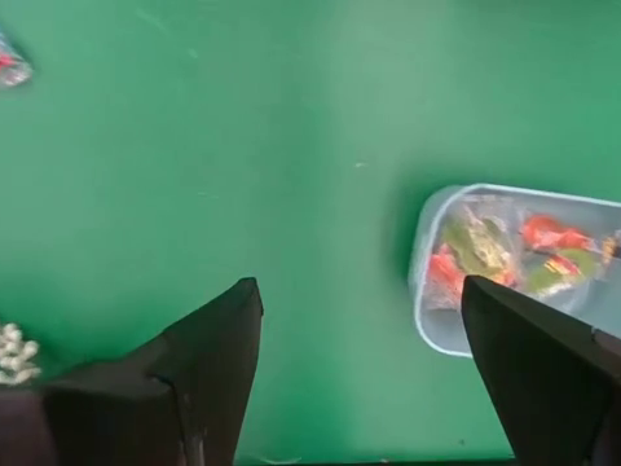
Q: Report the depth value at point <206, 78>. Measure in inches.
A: 10.6 in
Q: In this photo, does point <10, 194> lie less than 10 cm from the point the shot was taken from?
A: Nope
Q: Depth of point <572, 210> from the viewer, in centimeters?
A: 27.7 cm
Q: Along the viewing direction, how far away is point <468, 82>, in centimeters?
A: 27.1 cm
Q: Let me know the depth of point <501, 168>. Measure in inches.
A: 11.2 in
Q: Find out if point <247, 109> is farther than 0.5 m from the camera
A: Nope
